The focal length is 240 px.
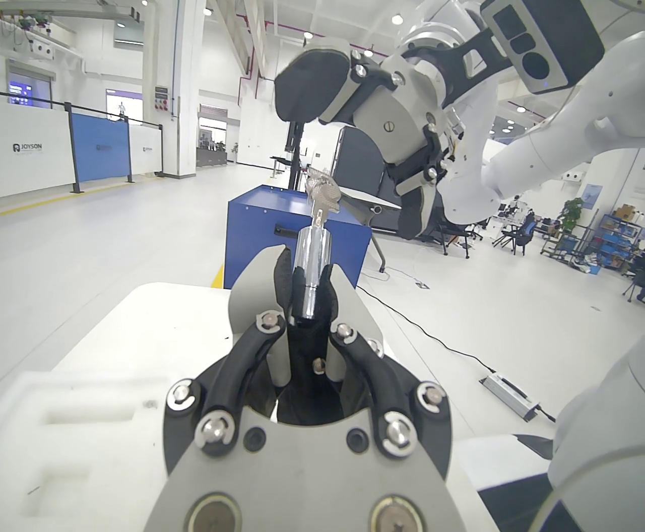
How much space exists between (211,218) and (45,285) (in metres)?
2.09

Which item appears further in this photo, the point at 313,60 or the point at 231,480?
the point at 313,60

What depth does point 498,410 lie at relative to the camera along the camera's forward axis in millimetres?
1193

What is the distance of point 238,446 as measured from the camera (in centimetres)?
5.7

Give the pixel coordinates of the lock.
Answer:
(313, 262)

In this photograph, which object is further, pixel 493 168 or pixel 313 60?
pixel 493 168

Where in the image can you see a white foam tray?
(75, 418)

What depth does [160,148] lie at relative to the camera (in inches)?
203.60

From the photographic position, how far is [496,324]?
2086mm

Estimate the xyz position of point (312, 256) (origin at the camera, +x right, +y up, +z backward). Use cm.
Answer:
(0.2, 0.7, -12.1)

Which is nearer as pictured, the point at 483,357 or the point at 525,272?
the point at 483,357

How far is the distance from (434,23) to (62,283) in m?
2.11

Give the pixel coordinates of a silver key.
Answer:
(323, 190)

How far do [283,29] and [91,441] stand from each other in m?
8.00

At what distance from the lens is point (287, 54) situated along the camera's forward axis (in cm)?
592.1

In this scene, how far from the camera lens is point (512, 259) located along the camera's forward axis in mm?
4695

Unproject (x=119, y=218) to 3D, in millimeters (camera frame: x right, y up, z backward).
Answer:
(-2160, 594, -2666)

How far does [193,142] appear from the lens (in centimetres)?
555.4

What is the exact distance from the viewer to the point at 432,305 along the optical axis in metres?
2.19

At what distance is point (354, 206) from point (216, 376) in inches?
106.10
